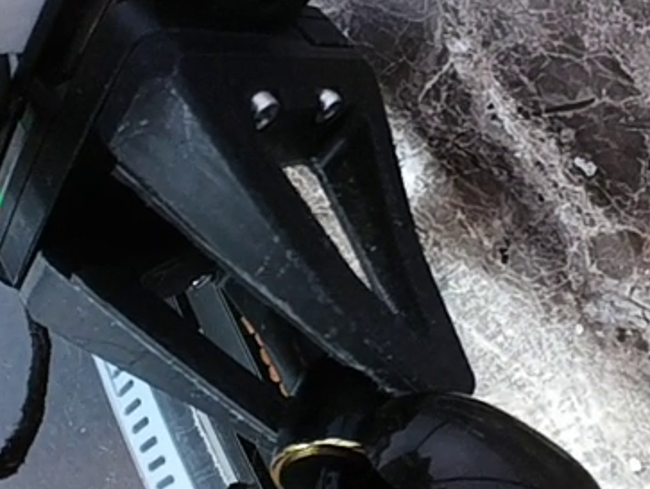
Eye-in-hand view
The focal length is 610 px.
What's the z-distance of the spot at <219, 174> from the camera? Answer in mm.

90 mm from the camera.

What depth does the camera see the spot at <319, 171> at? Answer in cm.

Somewhere near 13.2 cm.

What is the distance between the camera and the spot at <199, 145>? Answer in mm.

Looks like 89 mm.

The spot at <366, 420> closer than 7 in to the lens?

Yes

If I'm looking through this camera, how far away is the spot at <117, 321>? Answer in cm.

It's roughly 11.1 cm from the lens.

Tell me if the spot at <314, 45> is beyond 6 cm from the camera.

Yes

